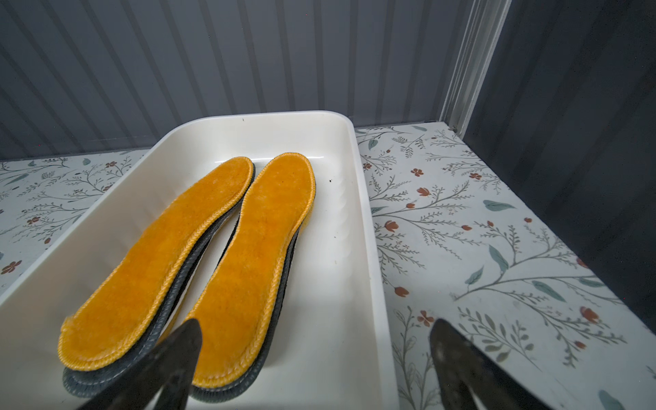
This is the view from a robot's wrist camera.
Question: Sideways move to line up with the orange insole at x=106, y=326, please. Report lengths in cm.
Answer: Left 15.3 centimeters

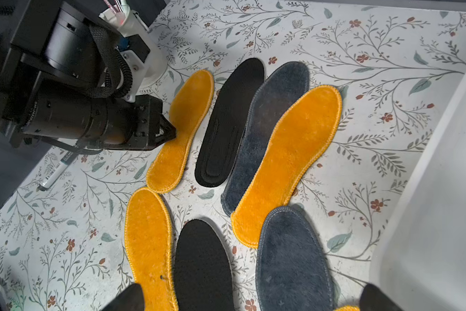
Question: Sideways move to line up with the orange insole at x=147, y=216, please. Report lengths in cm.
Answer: Left 16.6 centimeters

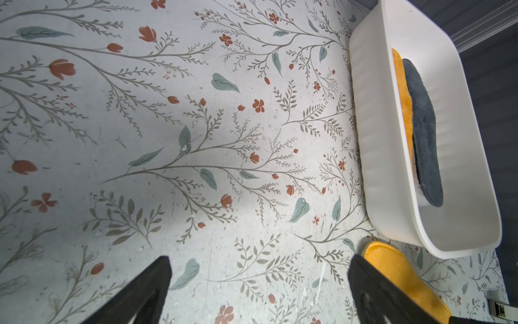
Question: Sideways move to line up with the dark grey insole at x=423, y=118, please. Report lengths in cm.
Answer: Right 29.0 centimeters

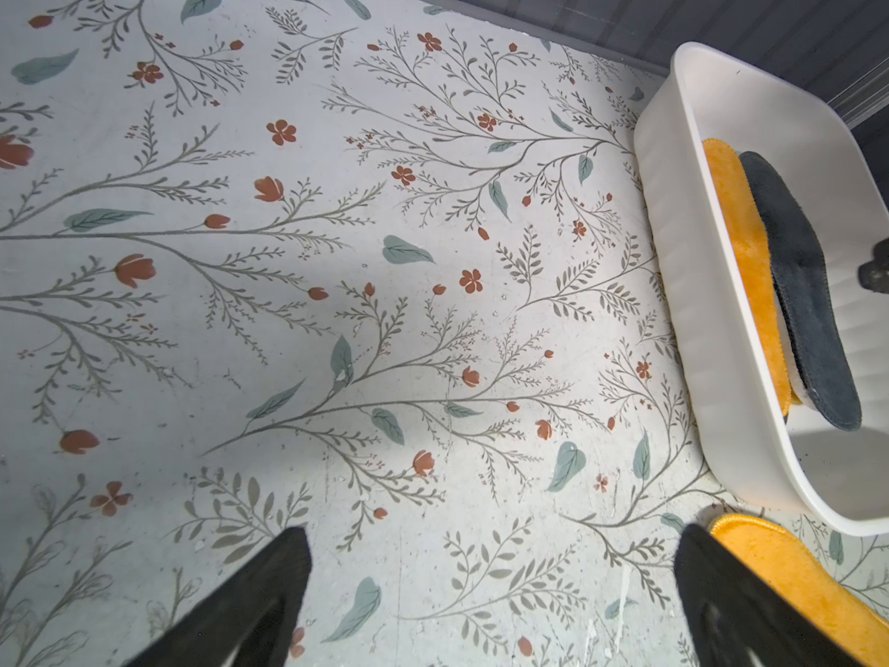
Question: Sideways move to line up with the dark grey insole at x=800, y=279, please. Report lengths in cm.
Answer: Right 27.5 centimeters

